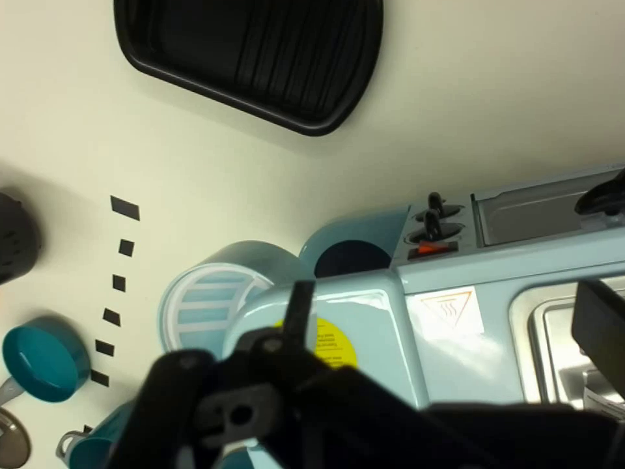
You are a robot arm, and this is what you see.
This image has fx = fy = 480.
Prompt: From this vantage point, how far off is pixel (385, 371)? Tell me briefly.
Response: Pixel (385, 371) sits about 24.8 centimeters away.

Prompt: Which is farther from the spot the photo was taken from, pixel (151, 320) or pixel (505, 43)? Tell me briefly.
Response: The more distant is pixel (151, 320).

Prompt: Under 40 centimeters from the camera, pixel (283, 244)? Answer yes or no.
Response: no

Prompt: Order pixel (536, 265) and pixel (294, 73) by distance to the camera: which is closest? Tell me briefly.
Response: Pixel (536, 265) is nearer.

